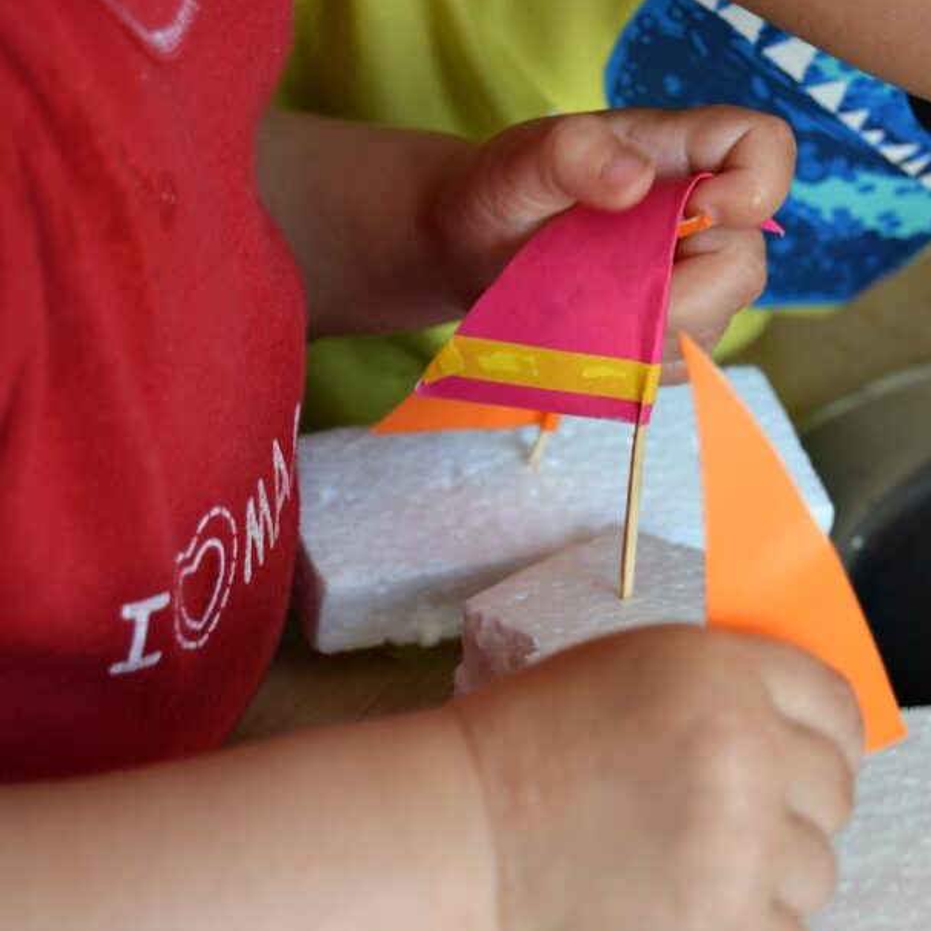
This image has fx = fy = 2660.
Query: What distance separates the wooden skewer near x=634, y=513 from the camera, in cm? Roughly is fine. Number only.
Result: 50
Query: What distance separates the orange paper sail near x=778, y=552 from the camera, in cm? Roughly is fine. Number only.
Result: 46
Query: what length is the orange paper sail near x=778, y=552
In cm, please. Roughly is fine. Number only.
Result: 8
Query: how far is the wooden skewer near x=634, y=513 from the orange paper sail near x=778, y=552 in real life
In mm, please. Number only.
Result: 48
